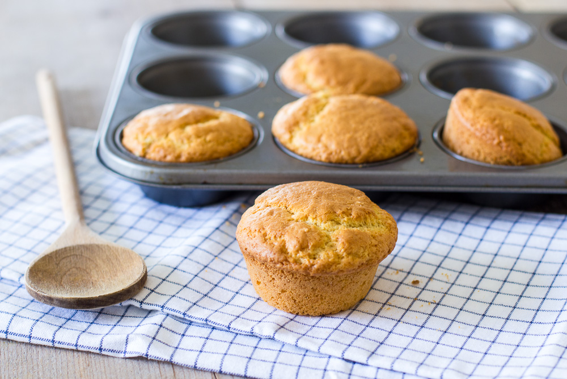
[request] Is the wooden spoon handle near (59, 148) further back in the scene than the muffin cup rim near (197, 56)? Yes or no?
[reply] No.
[request] How much distance separates the camera from the empty muffin cup near (200, 76), in mm?
[reply] Roughly 540 mm.
[request] distance from camera to the golden brown muffin near (314, 246), in mm?
[reply] Roughly 356 mm.
[request] How far does the camera sit from the point at (79, 129), in mm?
[reply] Roughly 531 mm.
[request] Range to the point at (335, 125), in mm?
[reply] Roughly 433 mm.
